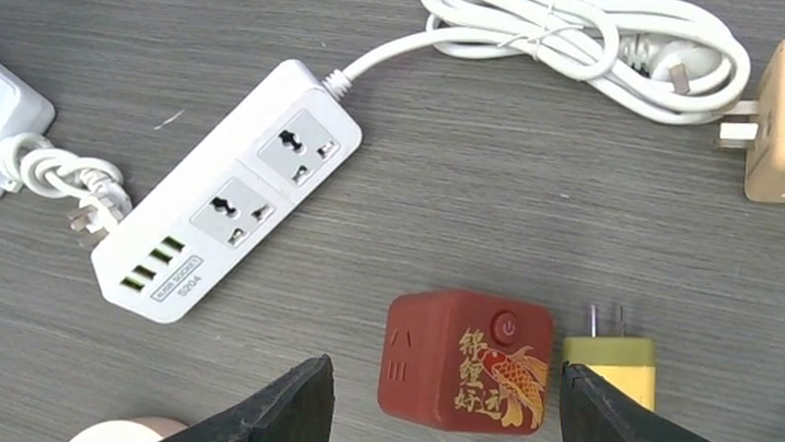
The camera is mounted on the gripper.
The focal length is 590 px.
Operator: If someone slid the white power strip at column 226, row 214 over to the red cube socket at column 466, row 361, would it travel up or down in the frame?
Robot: down
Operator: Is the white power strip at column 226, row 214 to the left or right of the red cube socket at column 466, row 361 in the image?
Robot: left
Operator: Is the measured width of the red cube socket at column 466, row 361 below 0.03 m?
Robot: No.
